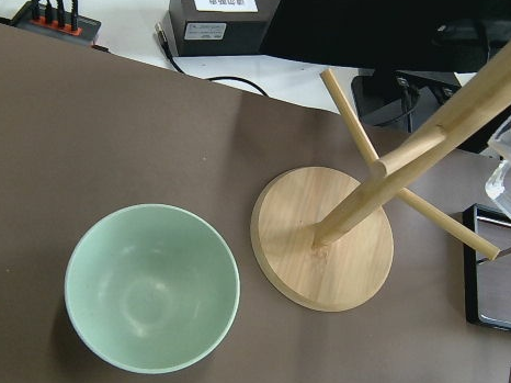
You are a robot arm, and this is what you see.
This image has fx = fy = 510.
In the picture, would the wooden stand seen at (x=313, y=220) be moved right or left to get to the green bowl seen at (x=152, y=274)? left
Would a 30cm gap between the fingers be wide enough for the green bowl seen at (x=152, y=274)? Yes.
